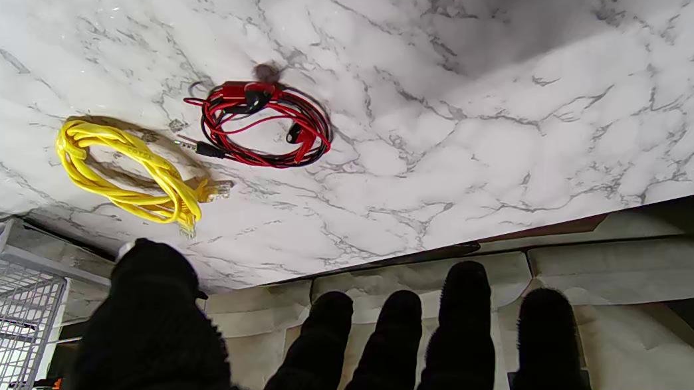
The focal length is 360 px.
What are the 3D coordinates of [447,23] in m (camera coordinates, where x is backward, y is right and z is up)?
(-0.188, 0.051, 0.086)

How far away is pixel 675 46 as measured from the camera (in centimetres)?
20.3

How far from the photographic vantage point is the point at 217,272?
0.451 metres

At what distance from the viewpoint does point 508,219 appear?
371 mm

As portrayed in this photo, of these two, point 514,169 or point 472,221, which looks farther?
point 472,221

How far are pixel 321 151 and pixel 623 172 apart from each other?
264 millimetres

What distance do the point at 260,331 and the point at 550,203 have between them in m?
0.671

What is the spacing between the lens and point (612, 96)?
233 millimetres

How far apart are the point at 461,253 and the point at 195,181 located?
1.924 ft

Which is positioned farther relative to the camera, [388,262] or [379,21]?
[388,262]

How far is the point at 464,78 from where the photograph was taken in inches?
8.57

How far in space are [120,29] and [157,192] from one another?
14.9 cm

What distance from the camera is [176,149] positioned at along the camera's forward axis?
0.849 ft

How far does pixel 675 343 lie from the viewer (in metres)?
0.529

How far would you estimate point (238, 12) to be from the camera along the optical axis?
0.180m

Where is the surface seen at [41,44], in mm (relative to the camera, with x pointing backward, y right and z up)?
(-189, -151, 74)

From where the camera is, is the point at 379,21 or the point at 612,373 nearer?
the point at 379,21

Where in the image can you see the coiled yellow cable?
(130, 173)
